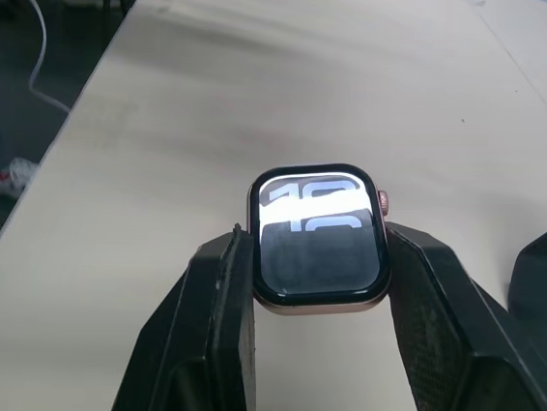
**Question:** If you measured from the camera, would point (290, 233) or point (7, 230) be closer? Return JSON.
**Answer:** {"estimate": "point (290, 233)"}

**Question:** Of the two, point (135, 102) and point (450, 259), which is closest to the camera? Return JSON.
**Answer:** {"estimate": "point (450, 259)"}

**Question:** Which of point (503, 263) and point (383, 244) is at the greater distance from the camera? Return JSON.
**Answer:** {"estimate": "point (503, 263)"}

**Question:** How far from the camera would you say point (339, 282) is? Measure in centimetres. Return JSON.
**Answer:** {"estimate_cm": 8.6}

